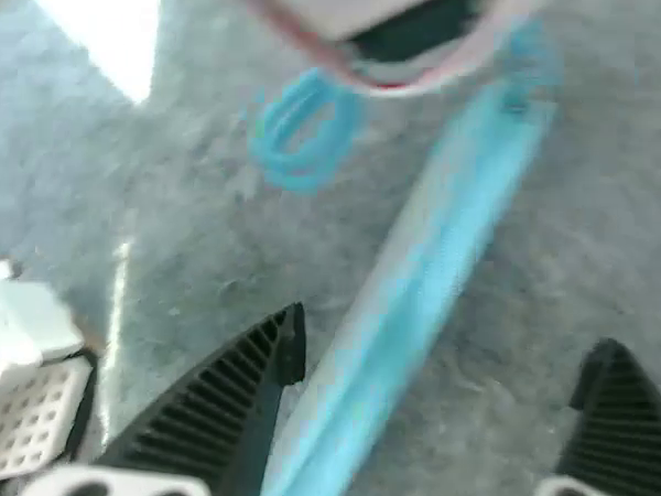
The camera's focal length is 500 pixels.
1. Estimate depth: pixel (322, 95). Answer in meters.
Roughly 0.296 m from the viewpoint.
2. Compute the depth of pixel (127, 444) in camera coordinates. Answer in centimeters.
8.5 cm.
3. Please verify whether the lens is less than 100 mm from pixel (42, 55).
No
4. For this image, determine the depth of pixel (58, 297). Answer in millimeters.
Around 282 mm.
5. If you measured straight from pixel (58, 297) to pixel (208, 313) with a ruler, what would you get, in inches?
My estimate is 3.2 in.
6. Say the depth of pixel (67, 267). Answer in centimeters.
Its depth is about 28.4 cm.
